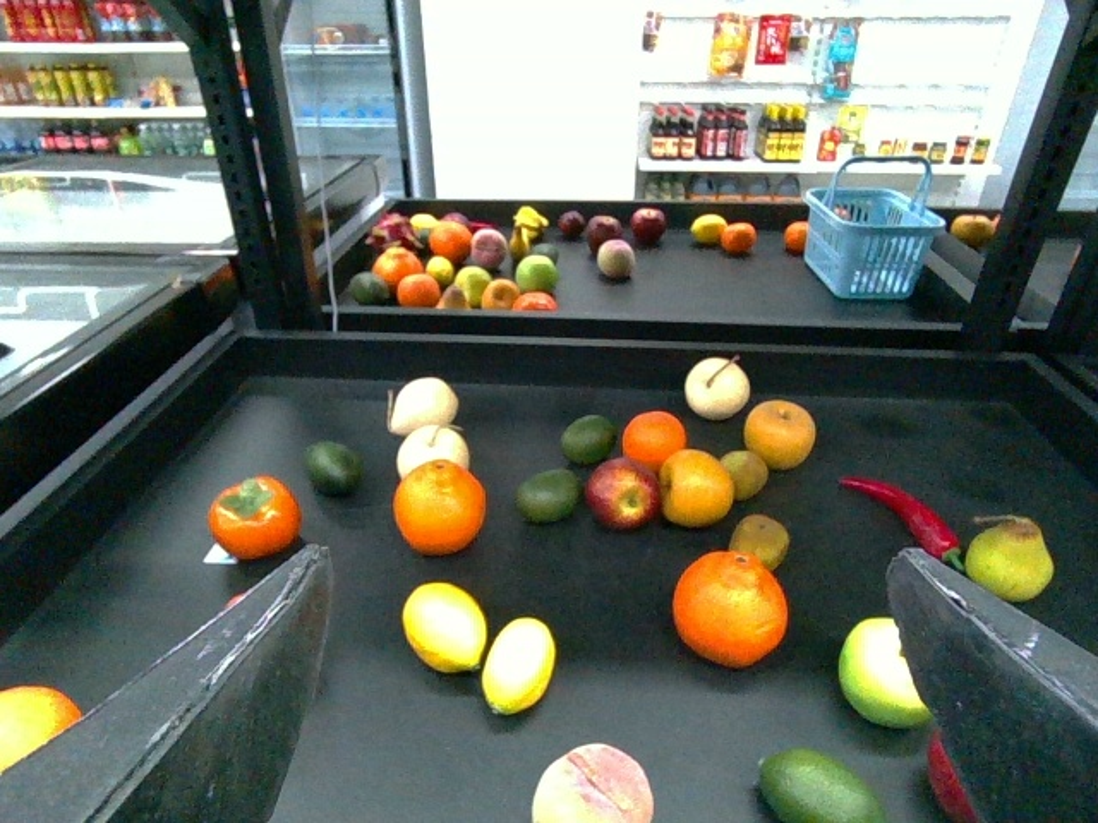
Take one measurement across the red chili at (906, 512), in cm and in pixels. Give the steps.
True span ≈ 14.3 cm
Edge pixels: (861, 477), (960, 555)
Span in the image = √((960 − 861)² + (555 − 477)²) = 126 px
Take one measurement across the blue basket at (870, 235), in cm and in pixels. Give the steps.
True span ≈ 28.7 cm
Edge pixels: (810, 228), (942, 228)
Span in the image = 942 − 810 = 132 px
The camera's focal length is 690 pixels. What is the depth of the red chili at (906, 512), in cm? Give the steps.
Depth = focal length × true span / span in the image = 690 × 14.3 / 126 = 78.3 cm
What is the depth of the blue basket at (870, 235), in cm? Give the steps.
Depth = focal length × true span / span in the image = 690 × 28.7 / 132 = 150.0 cm
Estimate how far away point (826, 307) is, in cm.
145.3
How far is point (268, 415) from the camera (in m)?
1.007
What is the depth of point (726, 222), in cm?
196.9
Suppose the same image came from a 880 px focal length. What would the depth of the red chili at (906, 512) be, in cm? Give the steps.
Depth = focal length × true span / span in the image = 880 × 14.3 / 126 = 99.9 cm
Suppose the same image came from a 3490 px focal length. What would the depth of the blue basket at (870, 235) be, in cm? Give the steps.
Depth = focal length × true span / span in the image = 3490 × 28.7 / 132 = 758.8 cm
